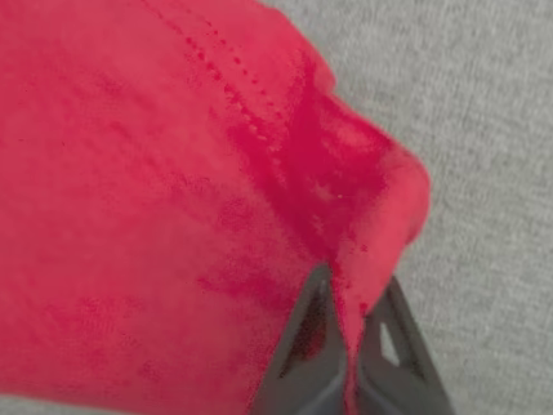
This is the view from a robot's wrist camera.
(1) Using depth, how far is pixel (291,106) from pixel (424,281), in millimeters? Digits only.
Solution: 50
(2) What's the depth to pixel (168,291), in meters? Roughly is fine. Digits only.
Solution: 0.14
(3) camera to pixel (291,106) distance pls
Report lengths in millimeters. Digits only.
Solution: 138
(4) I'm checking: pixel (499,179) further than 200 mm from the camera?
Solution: no
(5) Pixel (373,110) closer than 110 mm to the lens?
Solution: no
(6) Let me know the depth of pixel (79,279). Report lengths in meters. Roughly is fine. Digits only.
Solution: 0.14
